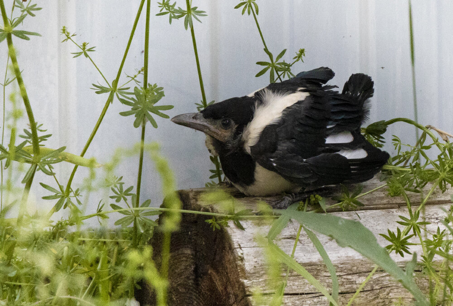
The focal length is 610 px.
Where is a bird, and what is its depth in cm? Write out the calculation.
Location: (292, 136)
Endpoints: (173, 121), (385, 152)
Apparent span = sqrt((385 - 173)^2 + (152 - 121)^2) = 214 px
Physical span ≈ 18.5 cm
Depth = focal length * physical span / apparent span = 610 * 18.5 / 214 = 52.7 cm
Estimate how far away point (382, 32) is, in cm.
67.0
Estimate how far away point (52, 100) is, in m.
0.63
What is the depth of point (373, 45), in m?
0.67
